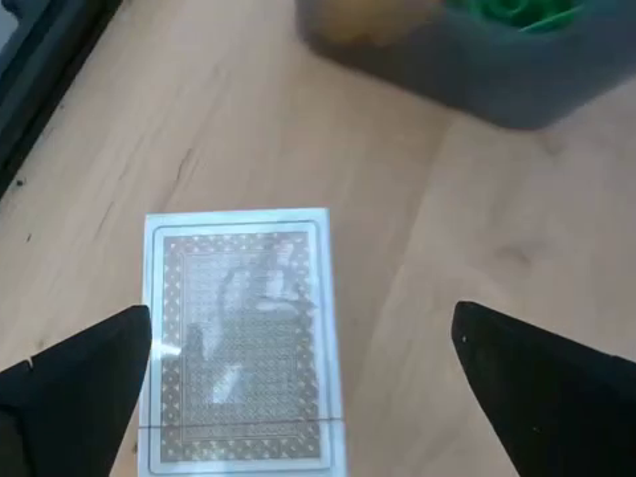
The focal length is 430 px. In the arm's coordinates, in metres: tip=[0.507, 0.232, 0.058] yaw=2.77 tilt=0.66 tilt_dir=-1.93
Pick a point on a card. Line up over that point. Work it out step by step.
Card: at (239, 337)
Spot straight below the gripper: (291, 331)
Error right in the picture ≈ -0.017 m
Error up in the picture ≈ -0.002 m
Picture right, in the arm's axes = (cos(yaw), sin(yaw)) = (cos(2.77), sin(2.77)) = (-0.932, 0.363)
Picture up, in the arm's axes = (-sin(yaw), cos(yaw)) = (-0.363, -0.932)
Move = error right × picture right + error up × picture up = -0.017 × (-0.932, 0.363) + (-0.002) × (-0.363, -0.932) = (0.017, -0.004) m
Target = tip + move = (0.507, 0.232) + (0.017, -0.004) = (0.524, 0.228) m
Length of the move = √(0.017² + (-0.004)²) = 0.017 m
Lined up to begin with (within 0.02 m)? 0.017 < 0.02, so yes
